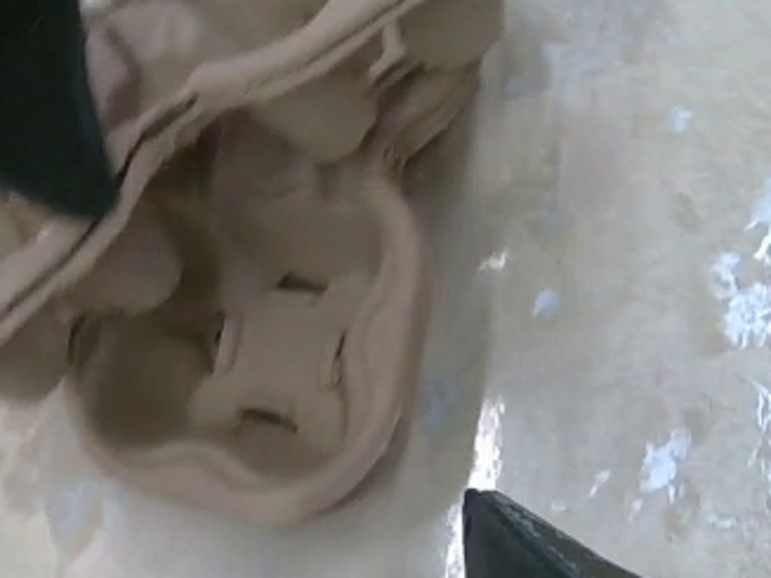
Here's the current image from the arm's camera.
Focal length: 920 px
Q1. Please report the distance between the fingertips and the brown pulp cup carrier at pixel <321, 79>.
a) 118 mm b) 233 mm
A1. a)

